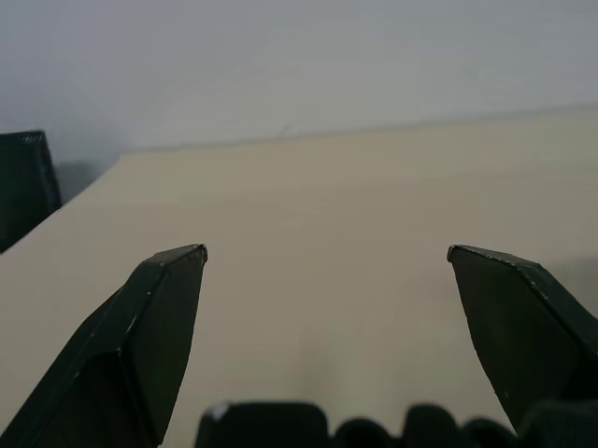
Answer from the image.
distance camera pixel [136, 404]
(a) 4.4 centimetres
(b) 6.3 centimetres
(b)
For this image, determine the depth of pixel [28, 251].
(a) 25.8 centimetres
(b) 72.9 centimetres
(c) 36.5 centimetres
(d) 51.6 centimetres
(c)
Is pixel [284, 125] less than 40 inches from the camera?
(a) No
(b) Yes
(b)
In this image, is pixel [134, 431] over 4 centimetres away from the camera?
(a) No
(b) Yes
(b)
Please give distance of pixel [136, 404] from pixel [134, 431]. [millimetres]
7 millimetres
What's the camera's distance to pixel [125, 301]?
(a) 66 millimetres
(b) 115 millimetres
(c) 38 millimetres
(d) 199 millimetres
(a)
